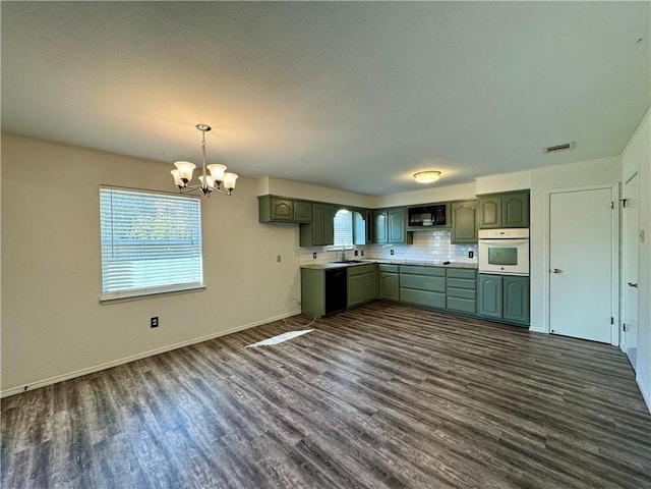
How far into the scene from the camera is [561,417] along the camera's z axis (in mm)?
2104

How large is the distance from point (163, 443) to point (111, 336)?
1.80 m

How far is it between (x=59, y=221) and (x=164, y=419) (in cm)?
225

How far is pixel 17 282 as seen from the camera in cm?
255

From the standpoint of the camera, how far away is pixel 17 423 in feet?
6.97

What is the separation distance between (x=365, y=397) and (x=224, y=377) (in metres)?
1.46

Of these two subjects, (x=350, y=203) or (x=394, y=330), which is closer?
(x=394, y=330)

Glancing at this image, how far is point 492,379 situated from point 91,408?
12.0 ft

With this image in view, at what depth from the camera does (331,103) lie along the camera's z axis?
79.4 inches

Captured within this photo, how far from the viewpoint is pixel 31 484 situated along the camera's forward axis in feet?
5.17

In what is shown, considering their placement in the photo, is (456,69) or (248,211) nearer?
(456,69)

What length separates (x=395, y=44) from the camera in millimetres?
1414

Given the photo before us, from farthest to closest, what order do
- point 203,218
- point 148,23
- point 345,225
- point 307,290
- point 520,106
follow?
point 345,225
point 307,290
point 203,218
point 520,106
point 148,23

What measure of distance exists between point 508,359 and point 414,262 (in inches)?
111

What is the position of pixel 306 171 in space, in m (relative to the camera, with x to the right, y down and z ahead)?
(-0.28, -1.09, 4.06)

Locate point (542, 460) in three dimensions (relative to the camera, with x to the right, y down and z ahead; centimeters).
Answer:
(135, 135, 169)

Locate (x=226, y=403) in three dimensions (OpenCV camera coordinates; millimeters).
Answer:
(-860, 1380, 2354)

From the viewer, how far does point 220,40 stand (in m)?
1.38

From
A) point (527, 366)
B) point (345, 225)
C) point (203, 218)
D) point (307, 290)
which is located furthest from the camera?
point (345, 225)

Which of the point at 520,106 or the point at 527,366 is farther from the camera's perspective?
the point at 527,366

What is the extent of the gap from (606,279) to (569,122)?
2.35 metres

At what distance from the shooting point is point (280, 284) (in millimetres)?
4840

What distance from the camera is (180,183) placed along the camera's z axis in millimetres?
2361
